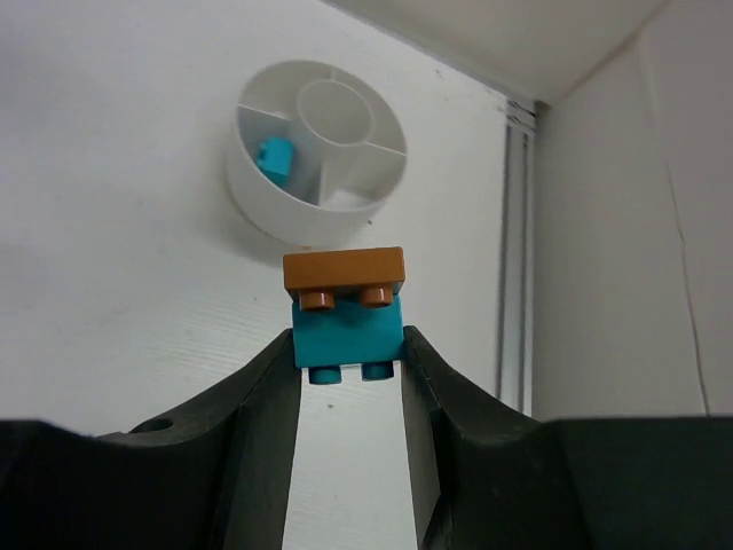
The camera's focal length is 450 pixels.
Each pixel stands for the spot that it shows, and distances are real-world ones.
As the crow flies, pixel (x=364, y=280) to pixel (x=597, y=99) is 620 millimeters.
Measured point to point, pixel (x=151, y=329) and pixel (x=606, y=65) are 646 millimeters apart.
The distance from pixel (x=432, y=165) to pixel (x=351, y=61) is 160 millimeters.
The camera is separated from pixel (x=432, y=165) by 536 millimeters.
